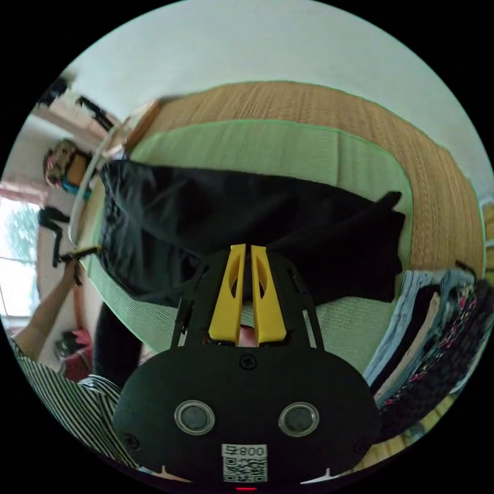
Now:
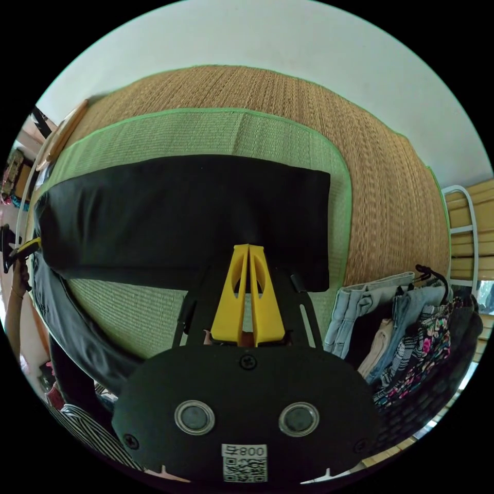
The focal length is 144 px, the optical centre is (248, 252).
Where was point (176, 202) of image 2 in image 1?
[305, 197]
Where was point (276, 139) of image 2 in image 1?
[363, 158]
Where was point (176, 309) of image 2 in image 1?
hidden
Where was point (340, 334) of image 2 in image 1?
[406, 306]
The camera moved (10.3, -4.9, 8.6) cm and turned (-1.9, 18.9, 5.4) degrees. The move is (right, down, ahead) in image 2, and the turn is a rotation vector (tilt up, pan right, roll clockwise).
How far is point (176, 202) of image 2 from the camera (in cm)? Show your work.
Match in image 1: (305, 197)
Lens distortion: too large to triangulate
Depth ≈ 16.7 cm
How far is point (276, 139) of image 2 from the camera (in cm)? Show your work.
Match in image 1: (363, 158)
Lens distortion: too large to triangulate
Depth ≈ 19.0 cm
